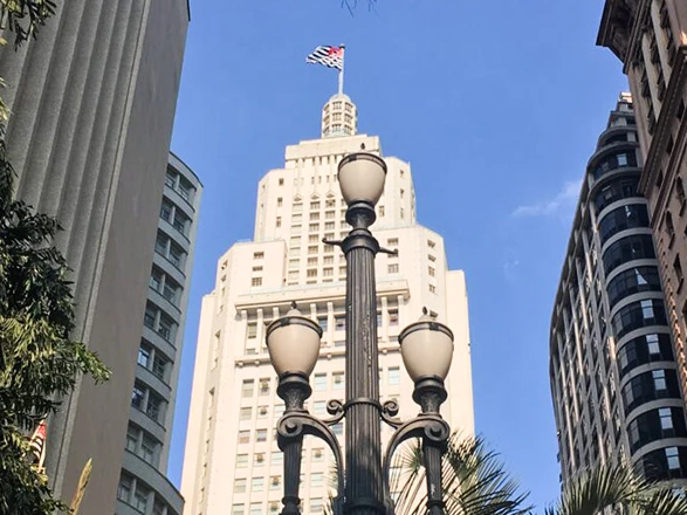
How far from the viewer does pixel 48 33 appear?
2742 cm

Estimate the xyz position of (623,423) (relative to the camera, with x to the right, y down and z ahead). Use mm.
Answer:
(17689, 10473, 69630)

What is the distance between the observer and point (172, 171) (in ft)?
205

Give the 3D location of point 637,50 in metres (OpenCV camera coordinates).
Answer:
(18.14, -12.76, 68.03)

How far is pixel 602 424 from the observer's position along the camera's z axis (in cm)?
7744

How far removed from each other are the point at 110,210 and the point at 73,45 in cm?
561

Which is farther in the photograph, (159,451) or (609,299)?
(609,299)

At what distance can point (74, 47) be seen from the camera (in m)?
29.2

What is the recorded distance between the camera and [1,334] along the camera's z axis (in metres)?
9.86

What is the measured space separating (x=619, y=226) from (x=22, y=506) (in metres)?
71.2

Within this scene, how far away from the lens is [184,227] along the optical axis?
6087cm

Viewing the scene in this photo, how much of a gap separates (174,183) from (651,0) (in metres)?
29.7

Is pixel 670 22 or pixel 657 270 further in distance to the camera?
pixel 657 270

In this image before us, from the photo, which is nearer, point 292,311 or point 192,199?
point 292,311

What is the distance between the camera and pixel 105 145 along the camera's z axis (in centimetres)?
3305

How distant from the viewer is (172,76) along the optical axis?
46.1m

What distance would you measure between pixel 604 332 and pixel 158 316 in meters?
35.7

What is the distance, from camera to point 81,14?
30.1 m

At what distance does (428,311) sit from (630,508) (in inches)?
132

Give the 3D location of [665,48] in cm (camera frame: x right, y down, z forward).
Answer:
(1788, -1161, 6118)

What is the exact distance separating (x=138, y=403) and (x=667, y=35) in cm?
3503

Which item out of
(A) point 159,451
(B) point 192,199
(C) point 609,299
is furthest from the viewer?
(C) point 609,299

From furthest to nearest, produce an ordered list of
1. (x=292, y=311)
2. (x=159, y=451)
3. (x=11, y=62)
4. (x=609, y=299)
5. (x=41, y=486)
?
1. (x=609, y=299)
2. (x=159, y=451)
3. (x=11, y=62)
4. (x=292, y=311)
5. (x=41, y=486)
